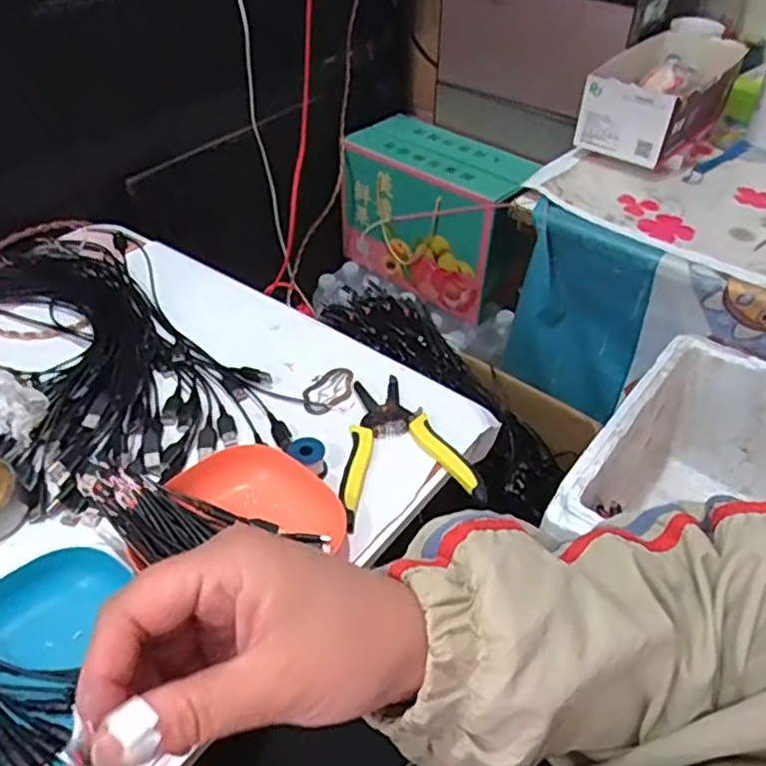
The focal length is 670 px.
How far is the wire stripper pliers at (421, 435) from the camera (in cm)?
57.2
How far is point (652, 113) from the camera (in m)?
0.89
